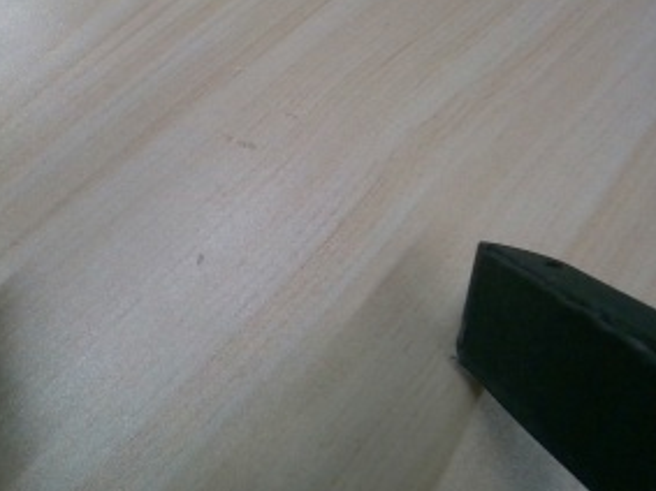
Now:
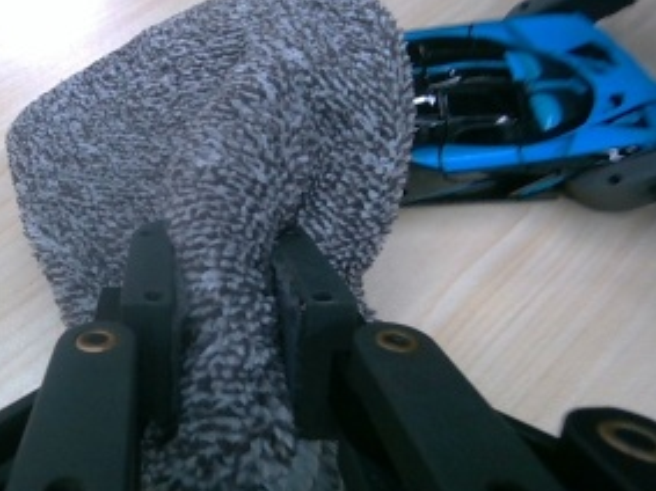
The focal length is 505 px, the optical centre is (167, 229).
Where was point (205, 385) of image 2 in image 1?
out of view
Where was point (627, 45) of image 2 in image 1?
out of view
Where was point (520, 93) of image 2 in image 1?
out of view
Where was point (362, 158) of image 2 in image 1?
out of view
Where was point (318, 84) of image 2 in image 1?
out of view
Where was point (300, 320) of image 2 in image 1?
on the gripper
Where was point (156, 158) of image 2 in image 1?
out of view
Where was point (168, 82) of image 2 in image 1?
out of view
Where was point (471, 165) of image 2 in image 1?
out of view
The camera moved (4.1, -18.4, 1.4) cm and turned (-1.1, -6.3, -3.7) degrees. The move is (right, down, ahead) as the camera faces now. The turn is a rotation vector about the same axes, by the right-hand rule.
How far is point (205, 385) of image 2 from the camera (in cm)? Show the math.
Match in image 1: out of view, so can't triangulate
Depth ≈ 7.3 cm
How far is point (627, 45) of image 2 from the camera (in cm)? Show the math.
Match in image 1: out of view, so can't triangulate
Depth ≈ 20.5 cm
